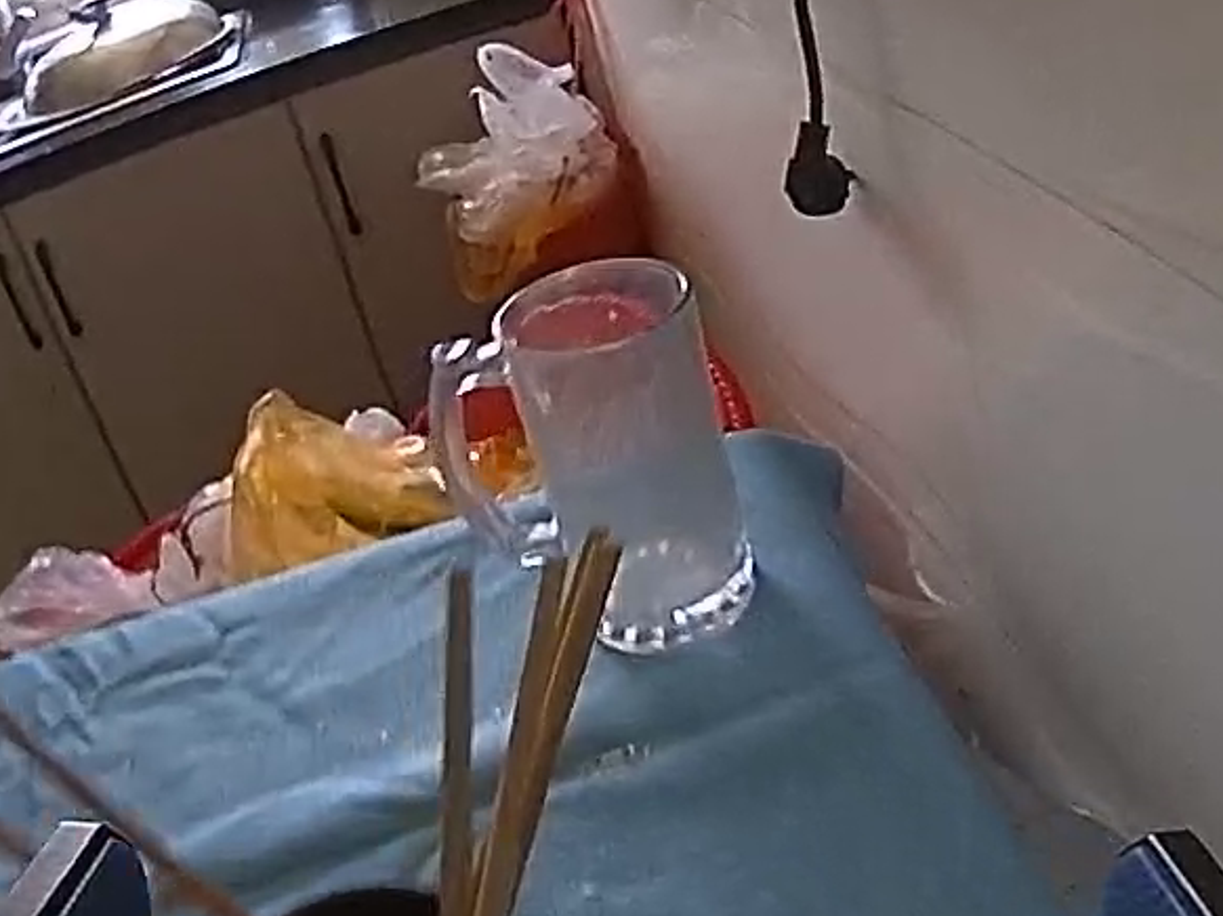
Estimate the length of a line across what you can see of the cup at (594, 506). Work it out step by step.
True span: about 16.6 cm
Edge pixels: (543, 279), (627, 651)
Span in the image = sqrt((627 - 543)^2 + (651 - 279)^2) = 381 px
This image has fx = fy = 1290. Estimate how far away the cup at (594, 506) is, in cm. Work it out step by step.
Distance from the camera = focal length * true span / span in the image = 1290 * 16.6 / 381 = 56.2 cm
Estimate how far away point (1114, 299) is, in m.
0.478
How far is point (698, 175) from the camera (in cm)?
108.5
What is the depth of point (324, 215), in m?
1.490
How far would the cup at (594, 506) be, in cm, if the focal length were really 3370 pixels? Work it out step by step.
Distance from the camera = focal length * true span / span in the image = 3370 * 16.6 / 381 = 146.8 cm
